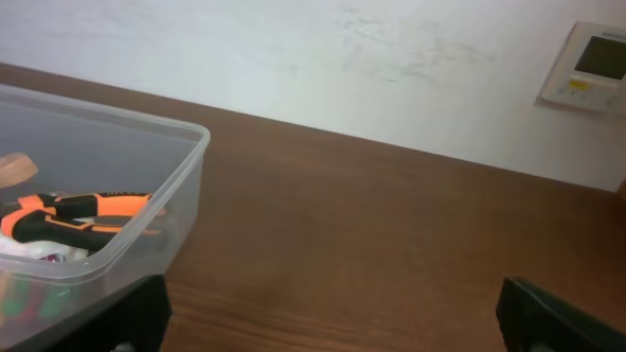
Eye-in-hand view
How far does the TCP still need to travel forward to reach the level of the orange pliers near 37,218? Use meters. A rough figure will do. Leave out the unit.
0.13
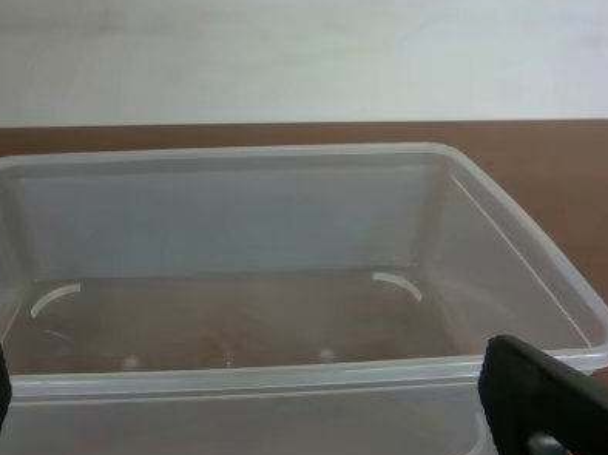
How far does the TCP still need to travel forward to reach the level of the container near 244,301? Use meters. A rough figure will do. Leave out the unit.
0.21
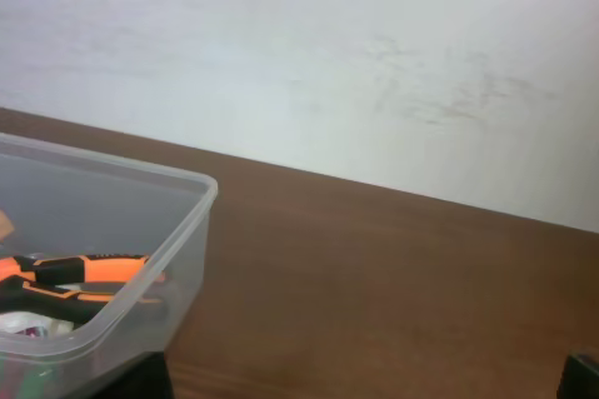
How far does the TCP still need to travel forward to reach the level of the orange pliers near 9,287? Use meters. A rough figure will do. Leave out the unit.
0.13
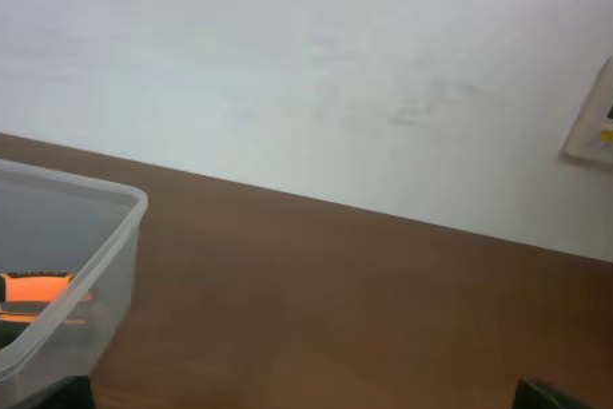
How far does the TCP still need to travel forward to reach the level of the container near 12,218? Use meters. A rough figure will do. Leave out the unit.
0.23
